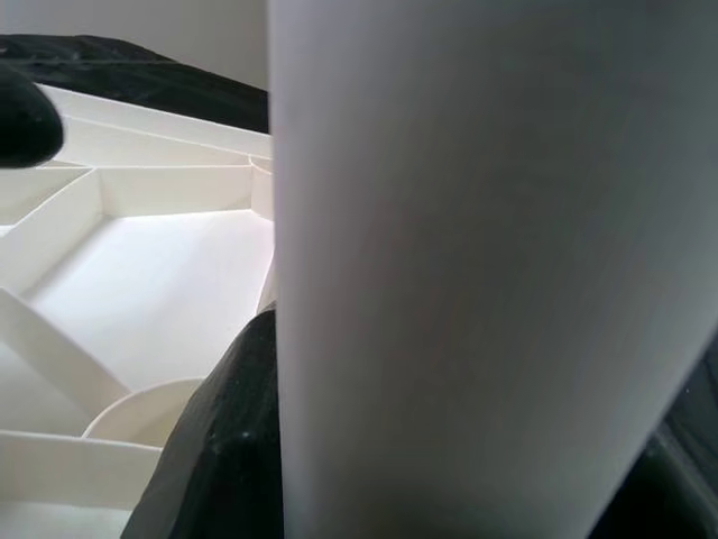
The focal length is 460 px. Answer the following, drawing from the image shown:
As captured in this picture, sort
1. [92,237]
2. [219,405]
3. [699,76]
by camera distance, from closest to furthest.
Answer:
[699,76]
[219,405]
[92,237]

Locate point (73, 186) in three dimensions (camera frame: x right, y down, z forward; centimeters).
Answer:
(-16.1, -4.3, 25.3)

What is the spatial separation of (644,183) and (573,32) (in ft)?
0.052

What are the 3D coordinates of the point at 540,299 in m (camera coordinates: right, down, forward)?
(0.019, 0.004, 0.048)

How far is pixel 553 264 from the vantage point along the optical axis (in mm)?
47

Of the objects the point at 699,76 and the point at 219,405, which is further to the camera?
the point at 219,405

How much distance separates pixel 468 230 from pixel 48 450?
0.123 meters

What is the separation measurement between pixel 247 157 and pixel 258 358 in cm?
30.7

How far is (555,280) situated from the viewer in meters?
0.047

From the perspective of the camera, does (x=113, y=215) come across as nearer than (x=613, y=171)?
No

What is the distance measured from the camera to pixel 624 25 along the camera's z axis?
3.9cm

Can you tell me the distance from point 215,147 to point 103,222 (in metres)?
0.109

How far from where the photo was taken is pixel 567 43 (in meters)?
0.040

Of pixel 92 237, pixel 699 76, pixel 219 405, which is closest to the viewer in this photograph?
pixel 699 76

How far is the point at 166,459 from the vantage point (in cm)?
5.9

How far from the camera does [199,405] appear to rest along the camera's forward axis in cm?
6.2

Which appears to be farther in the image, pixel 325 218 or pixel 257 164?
pixel 257 164

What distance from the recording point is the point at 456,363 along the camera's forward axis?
0.052m

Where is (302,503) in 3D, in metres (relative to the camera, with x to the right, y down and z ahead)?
(-0.008, 0.032, 0.060)

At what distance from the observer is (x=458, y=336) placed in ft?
0.166

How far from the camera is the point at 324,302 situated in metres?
0.054

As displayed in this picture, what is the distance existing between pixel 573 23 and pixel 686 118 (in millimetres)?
14
